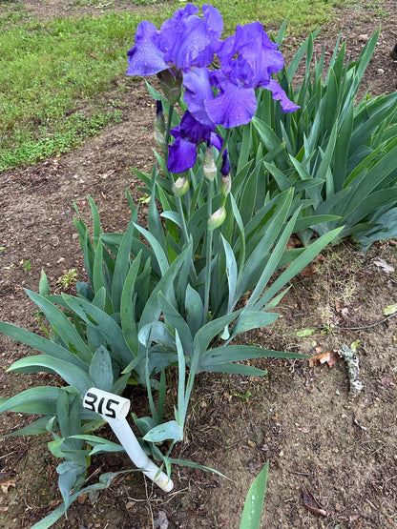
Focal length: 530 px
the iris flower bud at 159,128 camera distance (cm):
85.6
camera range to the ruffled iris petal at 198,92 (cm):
72.2
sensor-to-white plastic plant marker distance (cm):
82.2
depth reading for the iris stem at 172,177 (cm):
95.0
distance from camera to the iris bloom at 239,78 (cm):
73.4
